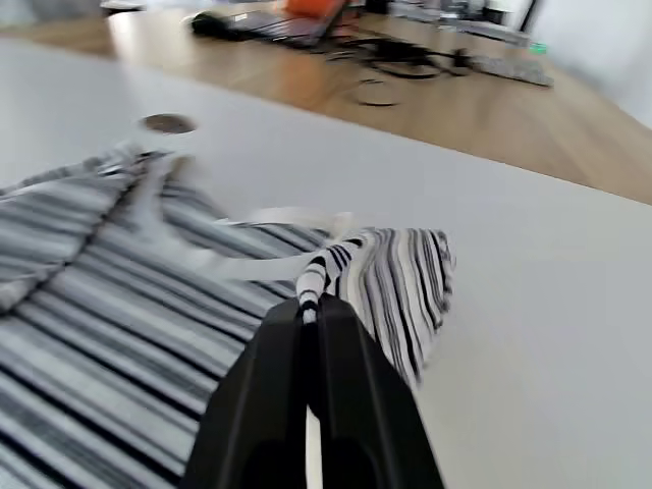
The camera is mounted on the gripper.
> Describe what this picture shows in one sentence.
A black gripper pinches part of a striped piece of fabric lying on a white table, with cables and other items on a wooden surface behind it.
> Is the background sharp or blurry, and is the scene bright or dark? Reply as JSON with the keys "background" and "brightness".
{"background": "blurry", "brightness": "bright"}
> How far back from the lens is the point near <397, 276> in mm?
Approx. 164 millimeters
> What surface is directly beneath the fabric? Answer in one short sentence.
It is a smooth white tabletop.
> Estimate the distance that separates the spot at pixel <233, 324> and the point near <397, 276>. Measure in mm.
Approx. 87 millimeters
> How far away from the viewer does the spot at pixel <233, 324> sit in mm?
Approx. 150 millimeters
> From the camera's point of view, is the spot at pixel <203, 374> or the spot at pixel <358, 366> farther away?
The spot at pixel <203, 374>
